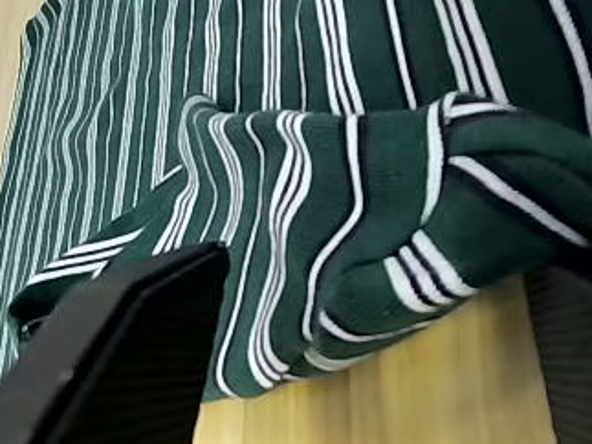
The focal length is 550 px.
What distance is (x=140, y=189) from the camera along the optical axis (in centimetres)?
23.4

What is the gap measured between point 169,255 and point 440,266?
42 millimetres

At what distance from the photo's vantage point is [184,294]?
83mm

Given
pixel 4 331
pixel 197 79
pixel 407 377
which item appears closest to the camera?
pixel 407 377

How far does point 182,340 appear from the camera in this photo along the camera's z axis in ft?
0.27

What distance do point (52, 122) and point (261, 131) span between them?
0.819 ft

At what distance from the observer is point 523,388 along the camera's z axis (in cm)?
10.2

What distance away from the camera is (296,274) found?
126mm

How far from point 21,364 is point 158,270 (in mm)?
20

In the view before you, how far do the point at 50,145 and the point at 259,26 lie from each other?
203 millimetres

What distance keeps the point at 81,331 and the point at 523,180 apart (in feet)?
0.19

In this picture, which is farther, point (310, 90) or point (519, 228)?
point (310, 90)

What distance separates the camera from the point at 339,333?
4.02 inches

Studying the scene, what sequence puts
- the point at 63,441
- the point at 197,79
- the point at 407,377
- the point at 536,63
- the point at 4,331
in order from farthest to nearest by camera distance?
the point at 4,331 > the point at 197,79 > the point at 407,377 > the point at 536,63 > the point at 63,441

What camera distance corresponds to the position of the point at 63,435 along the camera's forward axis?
2.33 inches

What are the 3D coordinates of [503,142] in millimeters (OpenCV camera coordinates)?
(30, -11, 76)

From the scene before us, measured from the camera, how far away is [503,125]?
0.08 meters

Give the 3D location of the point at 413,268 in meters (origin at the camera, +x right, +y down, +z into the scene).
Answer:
(0.019, 0.008, 0.089)

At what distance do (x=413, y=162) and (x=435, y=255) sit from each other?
22 millimetres

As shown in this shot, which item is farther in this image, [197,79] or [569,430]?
[197,79]

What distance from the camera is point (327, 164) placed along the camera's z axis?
4.82 inches

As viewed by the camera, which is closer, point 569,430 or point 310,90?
point 569,430

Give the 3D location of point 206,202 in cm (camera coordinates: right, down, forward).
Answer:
(-2.6, -0.6, 16.5)
